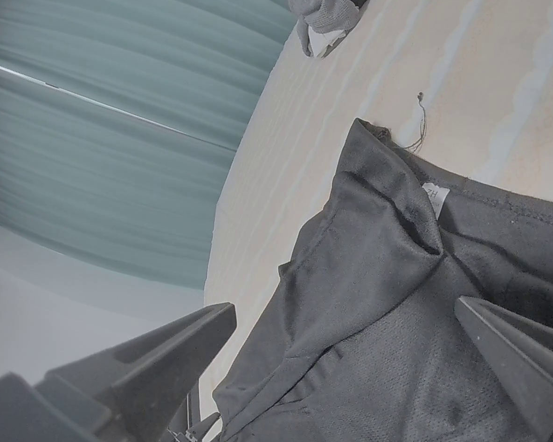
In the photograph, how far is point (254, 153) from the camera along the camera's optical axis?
0.750m

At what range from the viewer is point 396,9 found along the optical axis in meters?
0.187

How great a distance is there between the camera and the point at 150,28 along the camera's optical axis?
1141 millimetres

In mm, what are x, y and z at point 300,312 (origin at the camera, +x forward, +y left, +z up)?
(212, -19, -82)

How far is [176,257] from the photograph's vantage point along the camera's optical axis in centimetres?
229.5

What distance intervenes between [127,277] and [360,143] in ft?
9.114

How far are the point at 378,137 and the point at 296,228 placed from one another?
162mm

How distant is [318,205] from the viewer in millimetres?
259

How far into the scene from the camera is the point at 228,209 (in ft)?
3.226

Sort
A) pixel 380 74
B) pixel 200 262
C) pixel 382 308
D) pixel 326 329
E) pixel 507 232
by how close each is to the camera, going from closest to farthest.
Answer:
pixel 507 232 → pixel 382 308 → pixel 326 329 → pixel 380 74 → pixel 200 262

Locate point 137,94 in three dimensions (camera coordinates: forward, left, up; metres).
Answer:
(1.388, 0.948, 0.765)

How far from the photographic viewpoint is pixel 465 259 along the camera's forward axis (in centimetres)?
8.7

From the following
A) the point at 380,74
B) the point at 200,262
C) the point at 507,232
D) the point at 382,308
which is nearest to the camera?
the point at 507,232

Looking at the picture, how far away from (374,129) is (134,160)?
190.2 centimetres

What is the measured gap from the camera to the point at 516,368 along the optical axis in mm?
41

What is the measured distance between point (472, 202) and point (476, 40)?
115 mm

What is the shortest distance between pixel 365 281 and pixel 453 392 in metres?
0.080

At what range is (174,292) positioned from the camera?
8.104 ft

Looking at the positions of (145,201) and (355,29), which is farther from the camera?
(145,201)

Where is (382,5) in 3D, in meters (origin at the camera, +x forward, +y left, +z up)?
(0.218, -0.123, 0.282)

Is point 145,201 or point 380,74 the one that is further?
point 145,201

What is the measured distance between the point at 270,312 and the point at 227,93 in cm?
149.9

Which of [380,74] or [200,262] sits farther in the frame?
[200,262]
